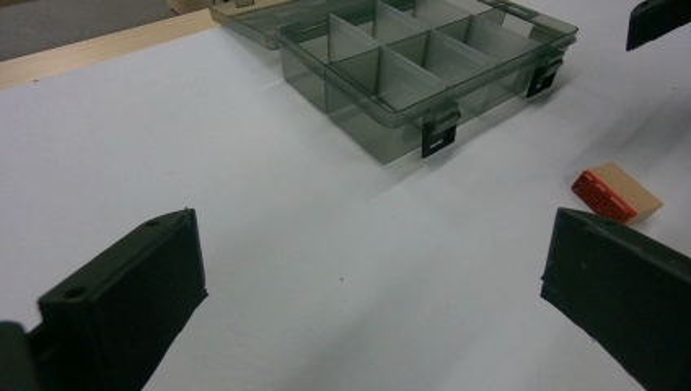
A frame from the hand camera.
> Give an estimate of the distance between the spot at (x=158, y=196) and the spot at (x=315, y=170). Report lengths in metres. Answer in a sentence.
The spot at (x=315, y=170) lies at a distance from the spot at (x=158, y=196) of about 0.093m.
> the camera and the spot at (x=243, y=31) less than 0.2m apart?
No.
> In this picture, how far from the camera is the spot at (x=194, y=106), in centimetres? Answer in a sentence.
The z-distance from the camera to the spot at (x=194, y=106) is 26.3cm.
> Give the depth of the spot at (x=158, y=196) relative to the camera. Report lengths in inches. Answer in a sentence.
From the lens, the spot at (x=158, y=196) is about 8.1in away.
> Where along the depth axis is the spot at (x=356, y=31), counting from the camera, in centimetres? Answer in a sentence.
In camera coordinates, the spot at (x=356, y=31) has a depth of 26.2cm.
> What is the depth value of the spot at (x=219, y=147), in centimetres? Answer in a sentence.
In this image, the depth of the spot at (x=219, y=147) is roughly 23.5cm.
